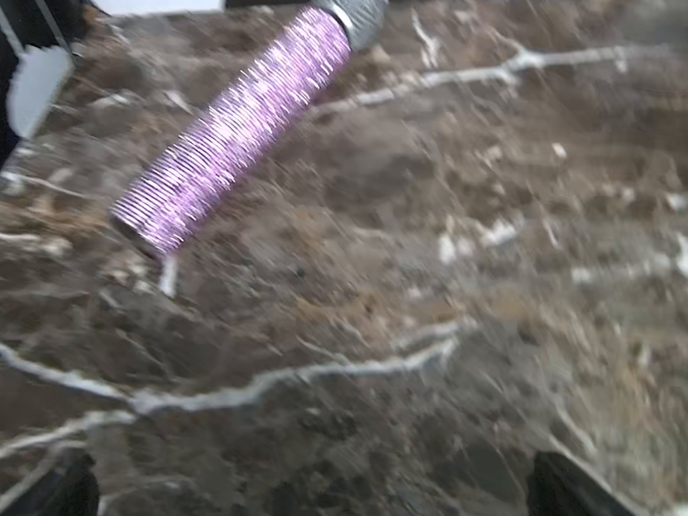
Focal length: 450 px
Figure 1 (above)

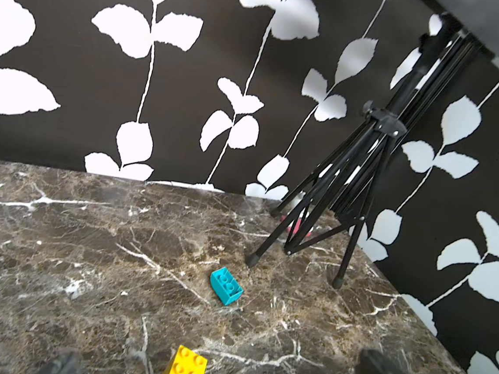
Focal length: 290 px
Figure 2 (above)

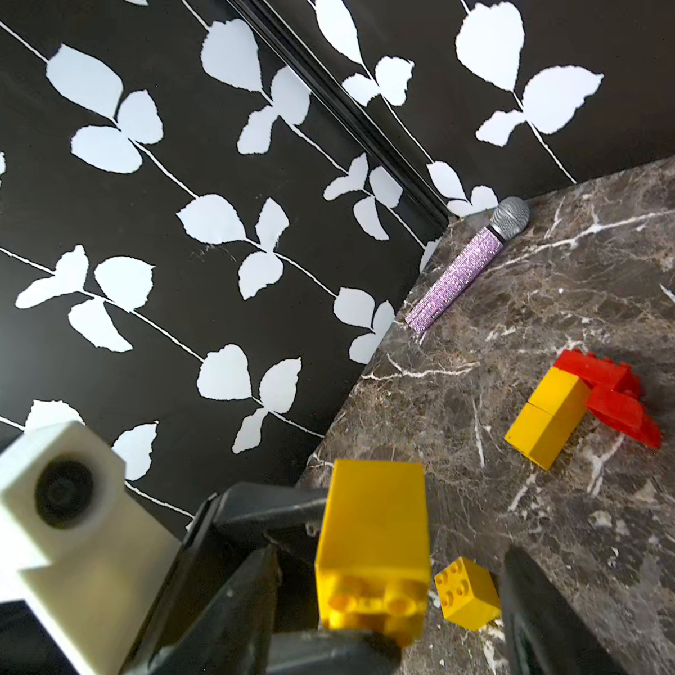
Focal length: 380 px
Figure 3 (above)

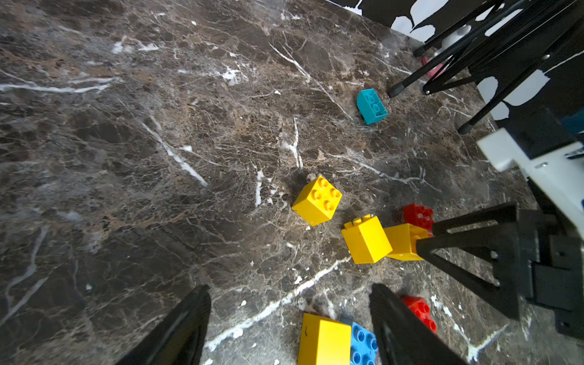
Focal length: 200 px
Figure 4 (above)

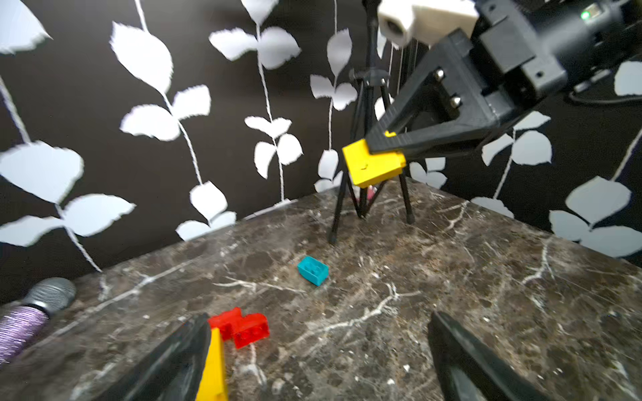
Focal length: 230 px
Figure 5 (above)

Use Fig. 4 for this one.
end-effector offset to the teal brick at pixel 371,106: Right: 5 inches, then up: 1 inch, then forward: 11 inches.
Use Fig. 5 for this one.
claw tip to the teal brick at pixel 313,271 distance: 12 inches.
